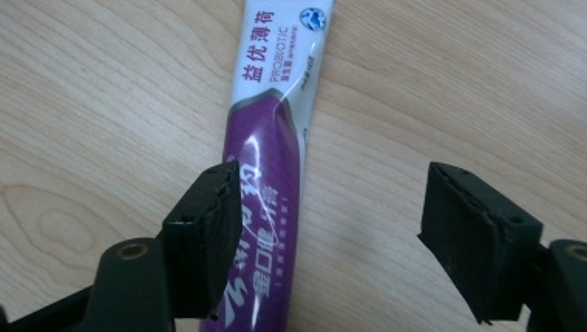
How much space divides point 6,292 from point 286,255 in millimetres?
108

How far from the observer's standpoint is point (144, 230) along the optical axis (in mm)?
139

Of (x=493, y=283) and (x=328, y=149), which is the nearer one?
(x=493, y=283)

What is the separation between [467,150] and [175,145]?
13.4cm

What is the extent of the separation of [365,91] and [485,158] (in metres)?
0.065

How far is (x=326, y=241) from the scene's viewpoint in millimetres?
142

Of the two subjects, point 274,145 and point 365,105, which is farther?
point 365,105

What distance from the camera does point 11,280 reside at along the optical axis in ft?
0.431

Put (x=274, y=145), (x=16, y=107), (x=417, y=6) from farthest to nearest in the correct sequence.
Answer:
(x=417, y=6) > (x=16, y=107) > (x=274, y=145)

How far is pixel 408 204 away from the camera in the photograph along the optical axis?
0.148m

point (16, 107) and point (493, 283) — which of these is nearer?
point (493, 283)

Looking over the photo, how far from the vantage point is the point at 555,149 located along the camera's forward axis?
159mm

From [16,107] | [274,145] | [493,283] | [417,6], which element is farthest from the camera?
[417,6]

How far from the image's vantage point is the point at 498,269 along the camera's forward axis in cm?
6.6

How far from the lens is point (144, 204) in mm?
141

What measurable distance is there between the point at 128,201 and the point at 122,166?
1.6cm

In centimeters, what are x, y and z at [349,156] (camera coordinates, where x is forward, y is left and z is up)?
(15.2, -2.6, 0.4)

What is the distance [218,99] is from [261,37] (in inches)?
1.34

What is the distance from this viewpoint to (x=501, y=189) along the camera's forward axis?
0.499 ft

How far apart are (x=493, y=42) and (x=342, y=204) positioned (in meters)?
0.121

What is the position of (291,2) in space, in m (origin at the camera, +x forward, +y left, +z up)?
(0.156, 0.001, 0.077)

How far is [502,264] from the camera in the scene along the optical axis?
0.215 feet

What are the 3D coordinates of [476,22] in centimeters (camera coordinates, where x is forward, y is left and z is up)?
(17.5, -9.8, 7.7)
